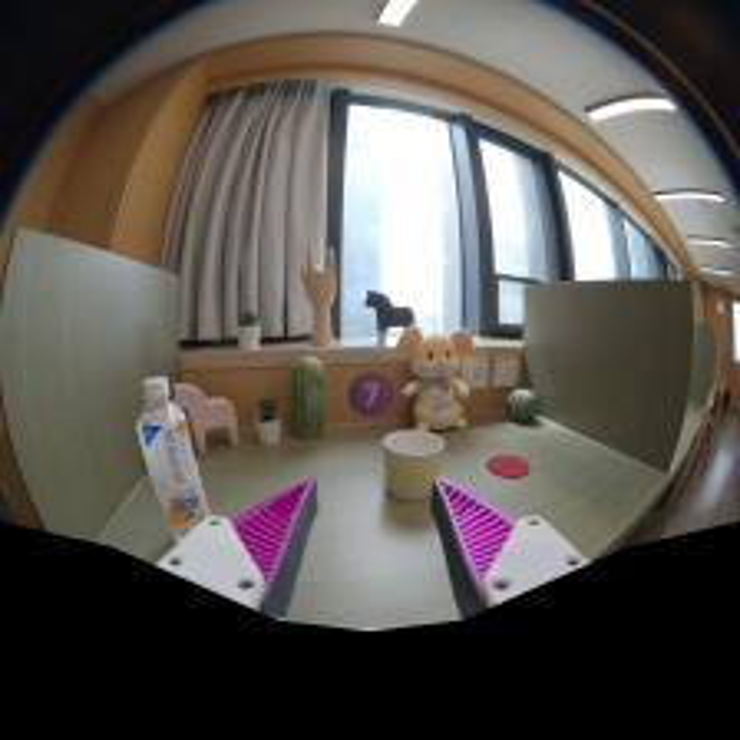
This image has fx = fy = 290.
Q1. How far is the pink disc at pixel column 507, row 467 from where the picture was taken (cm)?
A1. approx. 48.9 centimeters

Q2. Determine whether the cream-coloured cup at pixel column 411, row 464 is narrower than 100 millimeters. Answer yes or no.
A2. yes

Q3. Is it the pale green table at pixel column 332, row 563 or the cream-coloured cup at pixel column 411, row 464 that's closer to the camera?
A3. the pale green table

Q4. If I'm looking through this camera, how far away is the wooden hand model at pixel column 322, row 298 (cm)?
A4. approx. 77.5 centimeters

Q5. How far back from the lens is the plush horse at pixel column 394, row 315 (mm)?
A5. approx. 794 millimeters

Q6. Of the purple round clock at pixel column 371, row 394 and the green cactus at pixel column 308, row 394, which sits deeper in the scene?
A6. the purple round clock

